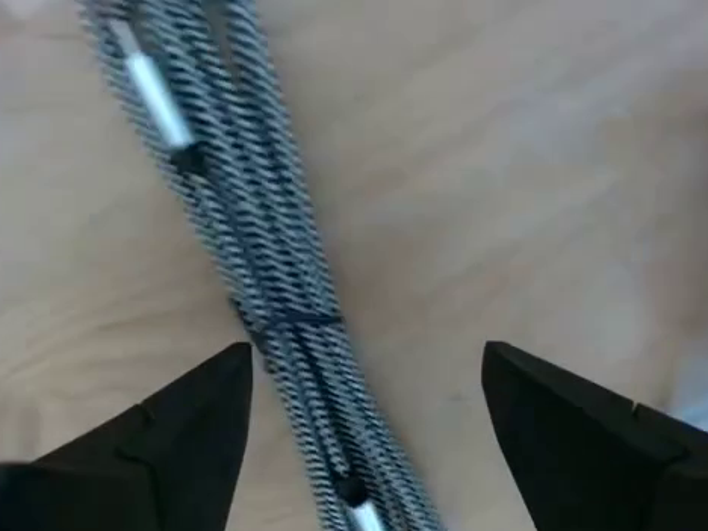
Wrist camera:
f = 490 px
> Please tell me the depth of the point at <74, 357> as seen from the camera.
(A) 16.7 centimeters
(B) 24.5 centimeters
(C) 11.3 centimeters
(C) 11.3 centimeters
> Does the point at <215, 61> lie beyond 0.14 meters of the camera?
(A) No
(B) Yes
(A) No
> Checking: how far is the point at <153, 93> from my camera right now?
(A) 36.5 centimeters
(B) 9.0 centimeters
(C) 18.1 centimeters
(B) 9.0 centimeters
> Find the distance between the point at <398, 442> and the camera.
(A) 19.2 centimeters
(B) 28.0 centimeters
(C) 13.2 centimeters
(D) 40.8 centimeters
(C) 13.2 centimeters
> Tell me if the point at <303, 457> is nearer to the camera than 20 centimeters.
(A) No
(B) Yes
(B) Yes
